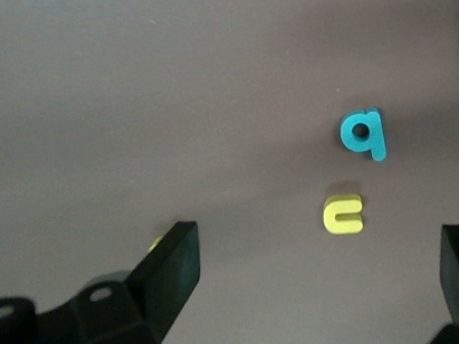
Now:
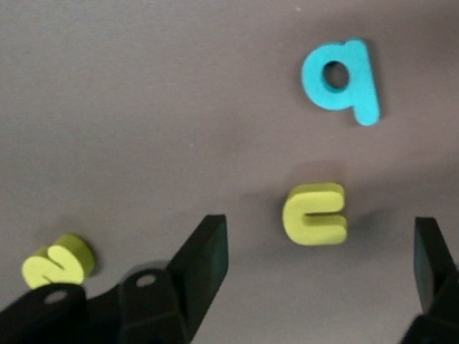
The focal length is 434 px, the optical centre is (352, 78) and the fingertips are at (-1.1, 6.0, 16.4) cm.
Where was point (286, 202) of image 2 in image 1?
[325, 206]
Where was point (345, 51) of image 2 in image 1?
[367, 118]
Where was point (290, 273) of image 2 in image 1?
[326, 252]
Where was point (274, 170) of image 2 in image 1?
[317, 186]
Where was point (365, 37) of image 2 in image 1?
[379, 107]
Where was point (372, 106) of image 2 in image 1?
[382, 150]
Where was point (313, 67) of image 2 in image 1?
[347, 127]
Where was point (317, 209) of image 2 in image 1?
[344, 211]
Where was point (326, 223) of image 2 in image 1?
[350, 220]
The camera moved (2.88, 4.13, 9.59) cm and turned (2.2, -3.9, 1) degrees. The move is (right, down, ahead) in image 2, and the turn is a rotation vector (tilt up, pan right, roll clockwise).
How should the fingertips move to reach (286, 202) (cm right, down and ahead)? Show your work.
Match in image 1: (325, 206)
Lens distortion: small
Corrected for the turn = (325, 206) rotated by (-2.2, 3.9, -1) degrees = (357, 224)
Disparity in x = 357 - 286 = 71 px
Pixels from centre = 357 - 352 = 5 px
Depth = (focal length × move right - pixels from centre × move ahead) / disparity = (434 × 2.88 - 5 × 9.59) / 71 = (1249.92 - 47.95) / 71 = 1201.97 / 71 = 16.9 cm
Right of the camera = (x - centre x) × depth / focal length = (286 - 352) × 16.9 / 434 = -2.6 cm
Down from the camera = (y - centre y) × depth / focal length = (202 - 78) × 16.9 / 434 = 4.8 cm
From the fingertips = (right, down, depth) - fingertips = (-2.6, 4.8, 16.9) - (-1.1, 6.0, 16.4) = (-1.5, -1.2, 0.5) cm
Between the fingers? maybe
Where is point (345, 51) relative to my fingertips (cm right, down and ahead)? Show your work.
Match in image 1: (367, 118)
Lens distortion: small
Corrected for the turn = (367, 118) rotated by (-2.2, 3.9, -1) degrees = (398, 135)
Disparity in y = 135 - 51 = 84 px
Pixels from centre = 135 - 78 = 57 px
Depth = (focal length × move down - pixels from centre × move ahead) / disparity = (434 × 4.13 - 57 × 9.59) / 84 = (1792.42 - 546.63) / 84 = 1245.79 / 84 = 14.8 cm
Right of the camera = (x - centre x) × depth / focal length = (345 - 352) × 14.8 / 434 = -0.2 cm
Down from the camera = (y - centre y) × depth / focal length = (51 - 78) × 14.8 / 434 = -0.9 cm
From the fingertips = (right, down, depth) - fingertips = (-0.2, -0.9, 14.8) - (-1.1, 6.0, 16.4) = (0.9, -6.9, -1.6) cm
Between the fingers? no
